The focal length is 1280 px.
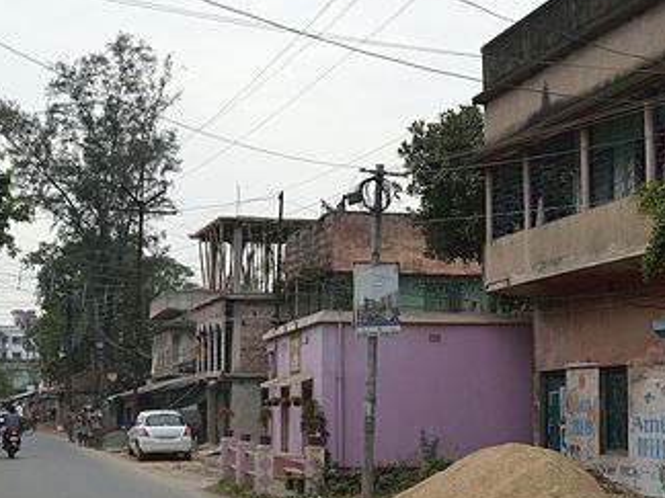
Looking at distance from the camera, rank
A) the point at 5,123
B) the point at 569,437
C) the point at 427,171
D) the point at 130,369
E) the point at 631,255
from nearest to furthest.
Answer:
the point at 631,255 → the point at 569,437 → the point at 427,171 → the point at 5,123 → the point at 130,369

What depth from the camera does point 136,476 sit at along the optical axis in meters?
34.5

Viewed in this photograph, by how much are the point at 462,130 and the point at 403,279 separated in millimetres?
10316

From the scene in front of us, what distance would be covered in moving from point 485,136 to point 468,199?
4.62m

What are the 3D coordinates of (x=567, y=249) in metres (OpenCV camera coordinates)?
(4.20, 0.01, 23.27)

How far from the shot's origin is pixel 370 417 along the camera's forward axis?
859 inches

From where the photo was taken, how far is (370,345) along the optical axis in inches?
859

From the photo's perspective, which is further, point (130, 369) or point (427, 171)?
point (130, 369)

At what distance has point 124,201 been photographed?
58.0 meters

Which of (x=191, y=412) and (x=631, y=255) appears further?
(x=191, y=412)

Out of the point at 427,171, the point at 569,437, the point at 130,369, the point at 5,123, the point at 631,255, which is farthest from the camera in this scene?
the point at 130,369

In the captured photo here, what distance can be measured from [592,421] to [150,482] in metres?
12.3

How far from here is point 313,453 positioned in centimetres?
2556

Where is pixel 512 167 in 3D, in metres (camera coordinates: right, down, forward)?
(3.69, -1.68, 26.79)

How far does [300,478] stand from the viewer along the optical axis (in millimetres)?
26158

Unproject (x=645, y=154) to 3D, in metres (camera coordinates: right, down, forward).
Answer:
(5.20, -1.56, 21.79)

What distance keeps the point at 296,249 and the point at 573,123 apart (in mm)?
24520

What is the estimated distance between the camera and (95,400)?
65577mm

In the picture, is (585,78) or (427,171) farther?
(427,171)

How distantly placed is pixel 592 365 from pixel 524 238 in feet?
9.09

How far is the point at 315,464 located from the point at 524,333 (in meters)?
5.89

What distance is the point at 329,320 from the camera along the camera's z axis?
27884 millimetres

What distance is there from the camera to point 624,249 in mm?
21160
